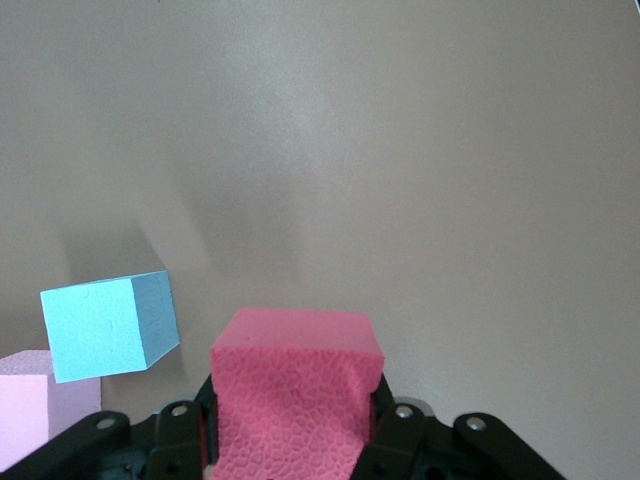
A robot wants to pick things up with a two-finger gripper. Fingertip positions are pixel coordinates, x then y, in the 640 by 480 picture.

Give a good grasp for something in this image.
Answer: [[70, 276], [163, 364]]

